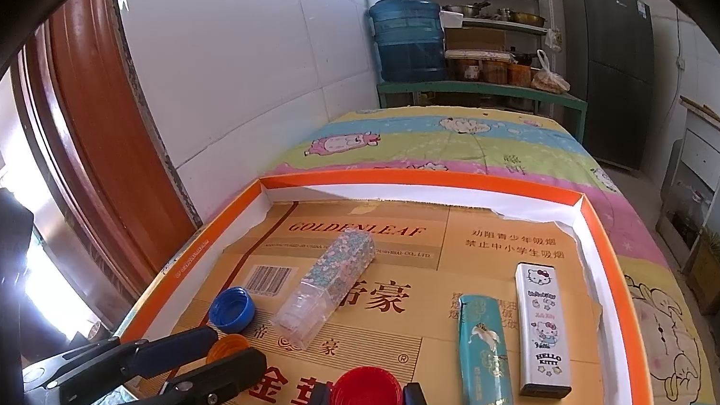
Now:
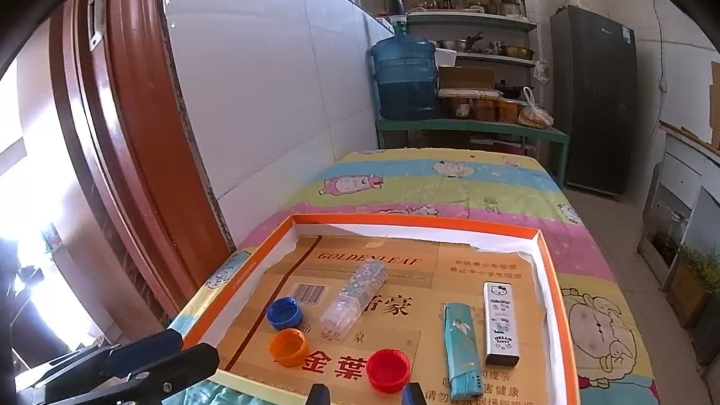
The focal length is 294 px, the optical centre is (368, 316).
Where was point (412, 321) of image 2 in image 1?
[409, 323]
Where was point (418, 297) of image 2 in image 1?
[419, 284]
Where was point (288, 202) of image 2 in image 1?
[268, 167]
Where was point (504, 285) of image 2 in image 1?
[545, 269]
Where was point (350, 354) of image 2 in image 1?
[315, 374]
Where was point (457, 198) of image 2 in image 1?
[470, 154]
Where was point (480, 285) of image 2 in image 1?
[510, 267]
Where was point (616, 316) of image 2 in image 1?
[678, 317]
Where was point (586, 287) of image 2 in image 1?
[640, 274]
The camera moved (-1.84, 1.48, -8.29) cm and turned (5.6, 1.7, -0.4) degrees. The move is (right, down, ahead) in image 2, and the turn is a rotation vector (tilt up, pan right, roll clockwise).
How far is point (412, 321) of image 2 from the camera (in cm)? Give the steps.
In image 1: (409, 323)
Lens distortion: small
With the camera's turn undone = (409, 323) rotated by (-5.6, -1.7, 0.4) degrees = (400, 352)
Shift in y = 352 - 321 = 31 px
Pixels from centre = 352 - 316 = 36 px
Depth = (focal length × move down - pixels from centre × move ahead) / shift = (294 × 1.48 - 36 × (-8.29)) / 31 = (435.12 - (-298.44)) / 31 = 733.56 / 31 = 23.7 cm
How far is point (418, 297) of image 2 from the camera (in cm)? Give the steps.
In image 1: (419, 284)
Lens distortion: small
With the camera's turn undone = (419, 284) rotated by (-5.6, -1.7, 0.4) degrees = (410, 313)
Shift in y = 313 - 297 = 16 px
Pixels from centre = 313 - 316 = -3 px
Depth = (focal length × move down - pixels from centre × move ahead) / shift = (294 × 1.48 - (-3) × (-8.29)) / 16 = (435.12 - 24.87) / 16 = 410.25 / 16 = 25.6 cm
